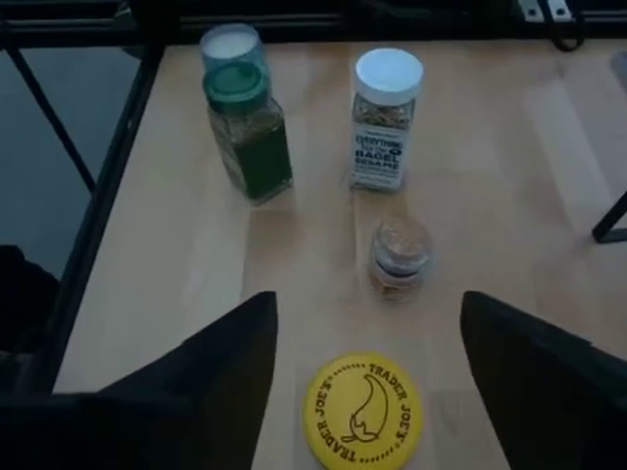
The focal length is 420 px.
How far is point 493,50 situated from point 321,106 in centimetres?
20.5

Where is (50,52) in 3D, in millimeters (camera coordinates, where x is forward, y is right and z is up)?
(507, -309, 214)

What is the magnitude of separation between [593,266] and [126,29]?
50.8 centimetres

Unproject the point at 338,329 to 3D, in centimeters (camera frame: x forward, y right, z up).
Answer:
(29.7, 1.8, -6.6)

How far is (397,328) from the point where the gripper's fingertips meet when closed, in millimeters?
197

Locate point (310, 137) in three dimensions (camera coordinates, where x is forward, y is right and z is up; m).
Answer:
(0.397, -0.003, 0.091)

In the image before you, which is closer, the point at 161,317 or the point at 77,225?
the point at 161,317

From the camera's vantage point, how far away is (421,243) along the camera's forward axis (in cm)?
26.2

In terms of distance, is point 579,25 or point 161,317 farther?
point 579,25

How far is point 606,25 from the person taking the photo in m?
0.446

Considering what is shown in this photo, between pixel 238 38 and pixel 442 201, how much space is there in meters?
0.256

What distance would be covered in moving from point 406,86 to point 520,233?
0.502 ft

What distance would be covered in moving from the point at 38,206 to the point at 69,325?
4.095 feet

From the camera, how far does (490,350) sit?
88mm

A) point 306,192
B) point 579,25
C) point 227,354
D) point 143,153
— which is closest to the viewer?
point 227,354

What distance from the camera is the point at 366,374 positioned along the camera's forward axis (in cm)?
17.3

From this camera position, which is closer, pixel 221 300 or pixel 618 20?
pixel 221 300

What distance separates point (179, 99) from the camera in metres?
0.436

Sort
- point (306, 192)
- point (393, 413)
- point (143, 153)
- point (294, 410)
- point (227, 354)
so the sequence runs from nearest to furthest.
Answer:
point (227, 354) → point (393, 413) → point (294, 410) → point (306, 192) → point (143, 153)

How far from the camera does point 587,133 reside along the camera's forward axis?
1.255ft

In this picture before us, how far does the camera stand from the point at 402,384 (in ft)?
0.558

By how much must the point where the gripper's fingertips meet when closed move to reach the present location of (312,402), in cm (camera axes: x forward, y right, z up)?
(6.2, -1.5, -4.9)

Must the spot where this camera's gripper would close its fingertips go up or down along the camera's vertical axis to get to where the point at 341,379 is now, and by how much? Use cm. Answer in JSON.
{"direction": "down", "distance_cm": 4.0}

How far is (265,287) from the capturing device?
318 mm

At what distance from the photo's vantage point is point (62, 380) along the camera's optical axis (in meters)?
0.289

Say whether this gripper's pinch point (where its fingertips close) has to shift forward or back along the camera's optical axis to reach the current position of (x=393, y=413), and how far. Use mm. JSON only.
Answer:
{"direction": "forward", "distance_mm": 56}

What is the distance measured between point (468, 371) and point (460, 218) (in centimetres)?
12.3
